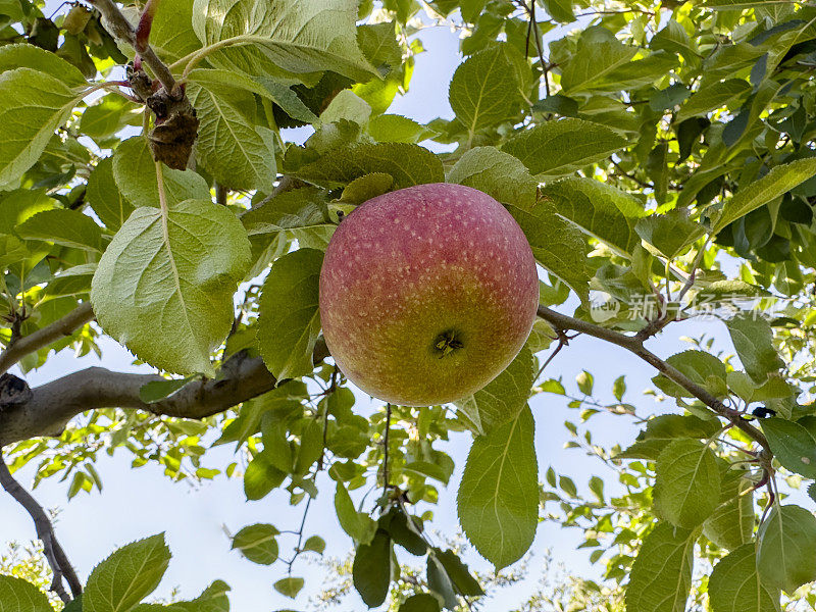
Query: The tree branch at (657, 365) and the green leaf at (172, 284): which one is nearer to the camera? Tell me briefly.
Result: The green leaf, it seems.
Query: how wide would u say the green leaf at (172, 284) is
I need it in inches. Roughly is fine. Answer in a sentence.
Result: My estimate is 2 inches.
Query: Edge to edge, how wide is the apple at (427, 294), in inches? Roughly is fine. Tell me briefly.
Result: 3 inches, roughly.
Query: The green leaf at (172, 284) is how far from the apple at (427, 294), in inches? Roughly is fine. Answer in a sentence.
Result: The distance is about 3 inches.
